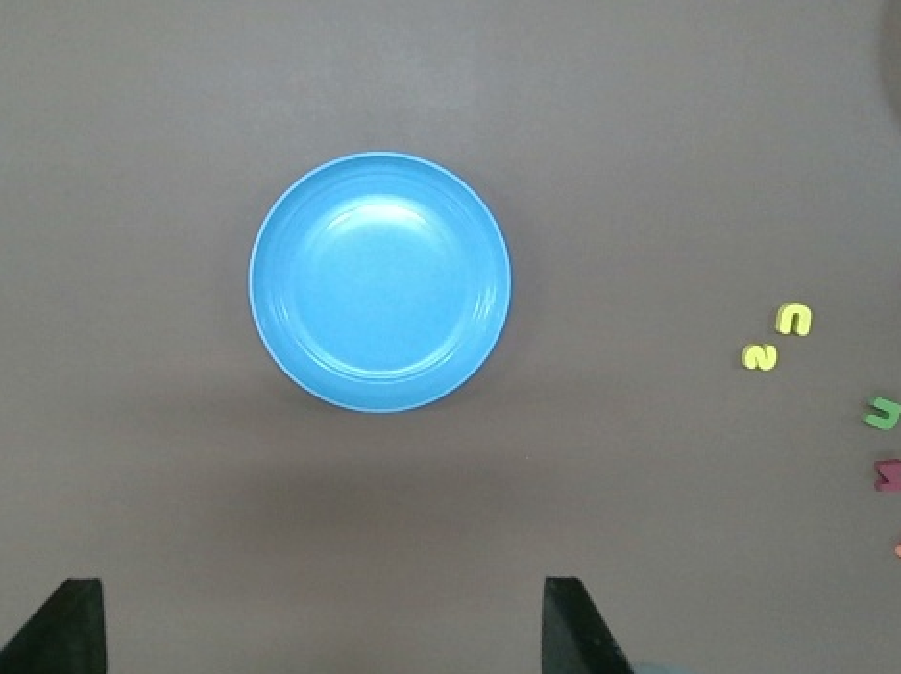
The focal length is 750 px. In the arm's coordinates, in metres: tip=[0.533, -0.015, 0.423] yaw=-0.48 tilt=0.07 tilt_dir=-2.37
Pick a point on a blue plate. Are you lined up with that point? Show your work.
Blue plate: pixel (377, 275)
Where the gripper would land: (372, 308)
Gap right in the picture ≈ 0.005 m
Gap up in the picture ≈ 0.025 m
Picture right, in the arm's axes = (cos(yaw), sin(yaw)) = (cos(-0.48), sin(-0.48)) = (0.887, -0.462)
Picture up, in the arm's axes = (-sin(yaw), cos(yaw)) = (0.462, 0.887)
Move = gap right × picture right + gap up × picture up = 0.005 × (0.887, -0.462) + 0.025 × (0.462, 0.887) = (0.016, 0.020) m
Target = tip + move = (0.533, -0.015) + (0.016, 0.020) = (0.549, 0.005) m
Length of the move = √(0.016² + 0.020²) = 0.026 m
Lined up (within 0.02 m)? 0.026 ≥ 0.02, so no
